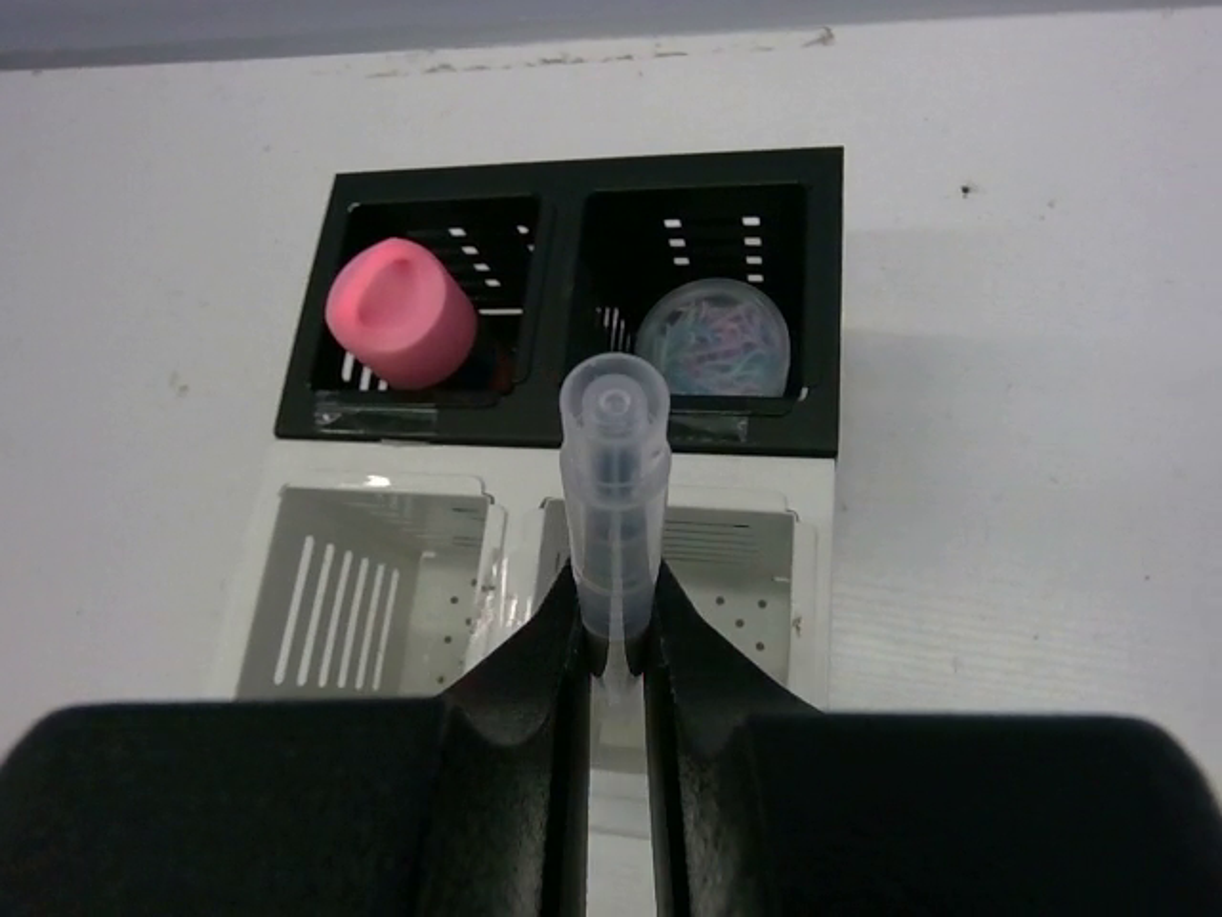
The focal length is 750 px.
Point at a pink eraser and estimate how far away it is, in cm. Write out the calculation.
Location: (401, 314)
Endpoints: (349, 263), (456, 369)
Span in the image = √((456 − 349)² + (369 − 263)²) = 151 px
Actual span ≈ 4.7 cm
Distance from the camera = focal length × actual span ÷ span in the image = 750 × 4.7 ÷ 151 = 23.3 cm
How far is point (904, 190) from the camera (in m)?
0.381
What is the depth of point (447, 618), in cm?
33.4
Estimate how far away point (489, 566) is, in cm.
22.4
